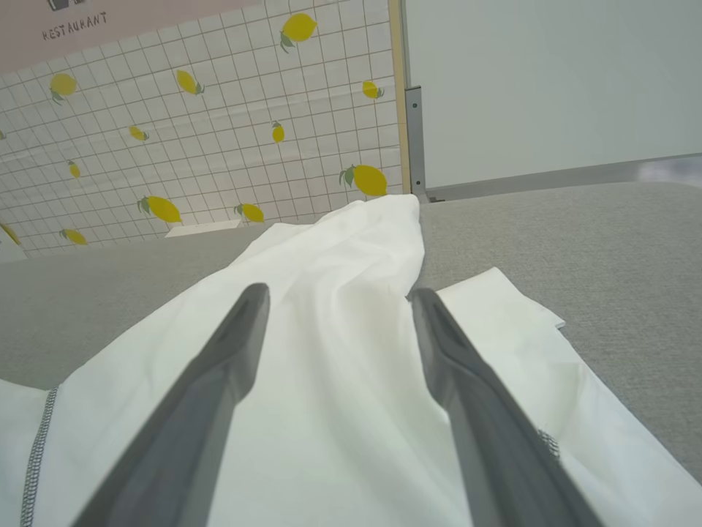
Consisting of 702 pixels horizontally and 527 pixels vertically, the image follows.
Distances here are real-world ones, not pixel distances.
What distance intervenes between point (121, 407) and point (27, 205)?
3.814ft

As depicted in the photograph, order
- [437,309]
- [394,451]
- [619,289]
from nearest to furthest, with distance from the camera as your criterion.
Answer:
[437,309]
[394,451]
[619,289]

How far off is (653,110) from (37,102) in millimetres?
1574

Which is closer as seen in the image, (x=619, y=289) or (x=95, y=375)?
(x=95, y=375)

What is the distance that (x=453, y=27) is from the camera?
0.863m

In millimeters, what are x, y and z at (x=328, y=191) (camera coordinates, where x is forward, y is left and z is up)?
(948, 58, 189)

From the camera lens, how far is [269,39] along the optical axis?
75.3cm

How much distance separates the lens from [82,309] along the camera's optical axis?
0.351 meters

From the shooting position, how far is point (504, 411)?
70 mm

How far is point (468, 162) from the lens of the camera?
3.457 feet

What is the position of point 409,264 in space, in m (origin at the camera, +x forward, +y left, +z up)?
(0.308, -0.049, -0.001)

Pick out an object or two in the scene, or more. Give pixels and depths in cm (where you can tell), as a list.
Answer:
- pale panel (591, 81): 92.2 cm
- garment (356, 235)

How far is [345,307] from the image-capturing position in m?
0.257

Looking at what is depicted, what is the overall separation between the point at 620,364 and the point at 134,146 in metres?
1.050

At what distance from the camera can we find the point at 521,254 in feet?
1.054

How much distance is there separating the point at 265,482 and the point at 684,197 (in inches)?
18.32

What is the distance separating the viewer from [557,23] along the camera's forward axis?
85.1 cm

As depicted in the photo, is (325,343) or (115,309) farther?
(115,309)
